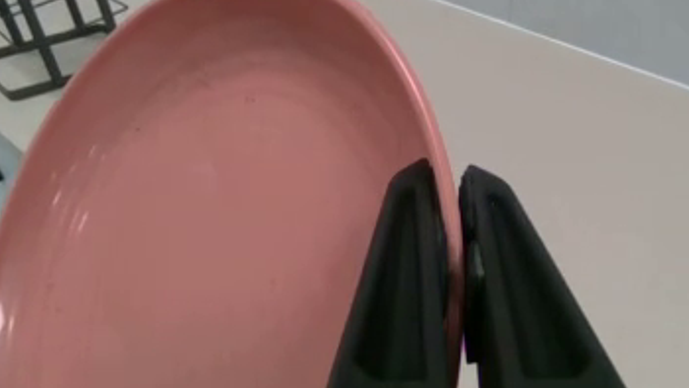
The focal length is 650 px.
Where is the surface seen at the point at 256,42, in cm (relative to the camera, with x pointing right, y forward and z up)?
(-2.2, 16.2, 3.8)

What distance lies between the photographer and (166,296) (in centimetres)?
17.4

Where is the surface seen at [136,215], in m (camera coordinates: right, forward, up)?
(-0.058, 0.184, -0.006)

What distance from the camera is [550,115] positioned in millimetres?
643

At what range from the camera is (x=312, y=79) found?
0.501ft

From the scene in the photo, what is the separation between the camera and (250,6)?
0.16 metres

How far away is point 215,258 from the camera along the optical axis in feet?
0.55

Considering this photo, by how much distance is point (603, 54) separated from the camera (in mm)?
786

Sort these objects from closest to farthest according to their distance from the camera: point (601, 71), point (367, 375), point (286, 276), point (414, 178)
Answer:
point (367, 375), point (414, 178), point (286, 276), point (601, 71)

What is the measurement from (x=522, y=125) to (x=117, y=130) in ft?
1.65

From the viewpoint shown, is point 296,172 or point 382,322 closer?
point 382,322

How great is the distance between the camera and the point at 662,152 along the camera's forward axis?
1.907 ft

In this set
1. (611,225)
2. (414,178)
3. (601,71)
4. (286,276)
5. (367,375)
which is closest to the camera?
(367,375)

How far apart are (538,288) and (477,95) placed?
610 millimetres

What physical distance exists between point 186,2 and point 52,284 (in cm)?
9.3

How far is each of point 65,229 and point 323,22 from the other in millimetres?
105

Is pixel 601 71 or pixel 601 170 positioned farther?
pixel 601 71

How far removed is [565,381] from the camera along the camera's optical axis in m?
0.08

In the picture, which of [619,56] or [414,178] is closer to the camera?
[414,178]

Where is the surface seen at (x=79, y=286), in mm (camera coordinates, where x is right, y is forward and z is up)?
(-76, 191, -27)

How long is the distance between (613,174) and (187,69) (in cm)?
47.5

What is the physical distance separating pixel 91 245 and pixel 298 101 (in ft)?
0.27

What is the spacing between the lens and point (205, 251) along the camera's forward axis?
16.9cm
